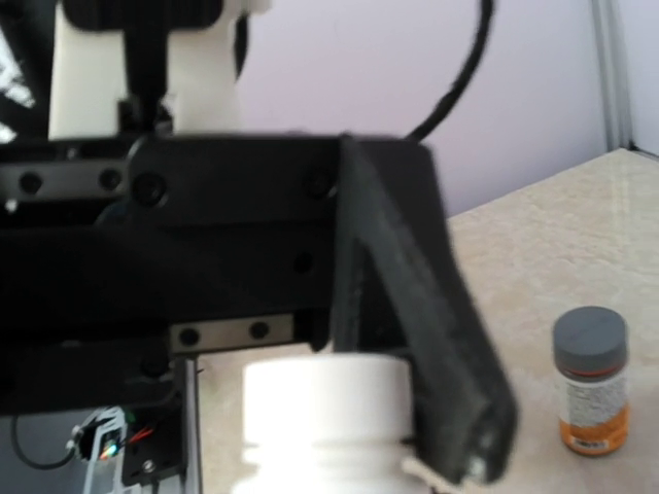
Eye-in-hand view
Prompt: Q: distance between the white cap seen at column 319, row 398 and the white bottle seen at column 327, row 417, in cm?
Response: 0.3 cm

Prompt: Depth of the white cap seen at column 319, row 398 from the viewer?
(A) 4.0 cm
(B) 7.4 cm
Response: B

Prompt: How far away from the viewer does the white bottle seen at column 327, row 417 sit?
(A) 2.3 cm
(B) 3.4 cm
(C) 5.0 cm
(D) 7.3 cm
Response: D

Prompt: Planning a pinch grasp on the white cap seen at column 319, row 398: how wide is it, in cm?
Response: 1.2 cm

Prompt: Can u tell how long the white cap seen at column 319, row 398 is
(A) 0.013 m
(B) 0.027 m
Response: B

